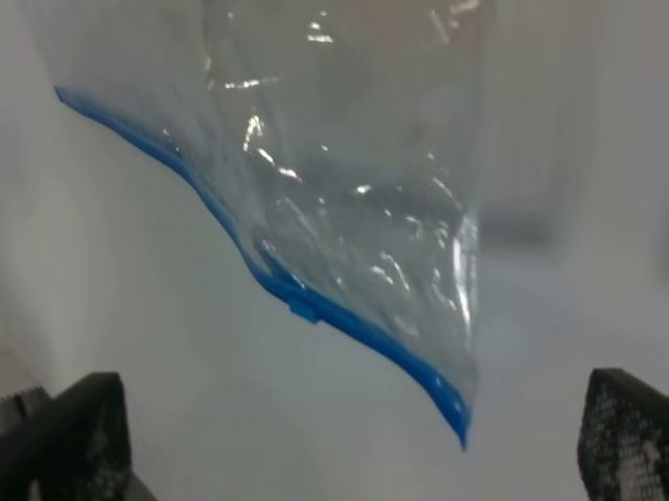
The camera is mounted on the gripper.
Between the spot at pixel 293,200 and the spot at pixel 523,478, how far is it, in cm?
11.7 centimetres
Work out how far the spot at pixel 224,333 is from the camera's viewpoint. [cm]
28.8 centimetres
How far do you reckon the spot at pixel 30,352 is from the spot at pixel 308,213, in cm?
37.7 centimetres
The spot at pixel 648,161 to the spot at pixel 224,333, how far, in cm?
19.9 centimetres
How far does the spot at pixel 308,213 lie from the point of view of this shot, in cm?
22.5 centimetres
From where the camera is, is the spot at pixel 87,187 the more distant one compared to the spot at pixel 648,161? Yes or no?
Yes
